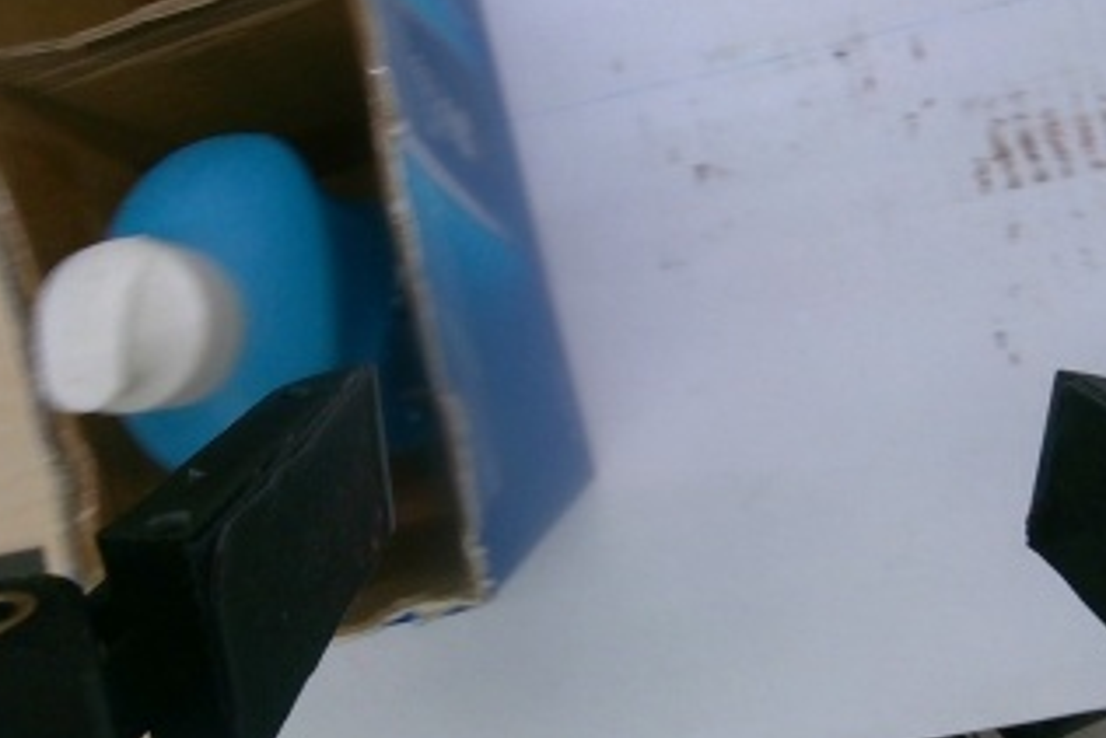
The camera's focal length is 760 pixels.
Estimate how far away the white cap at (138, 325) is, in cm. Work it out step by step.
True size ≈ 3.4 cm
Edge pixels: (138, 236), (138, 414)
Apparent size = 414 - 236 = 178 px
Depth = focal length × true size / apparent size = 760 × 3.4 / 178 = 14.5 cm
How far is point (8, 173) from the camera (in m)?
0.18
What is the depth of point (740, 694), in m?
0.33
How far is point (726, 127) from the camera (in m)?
0.32
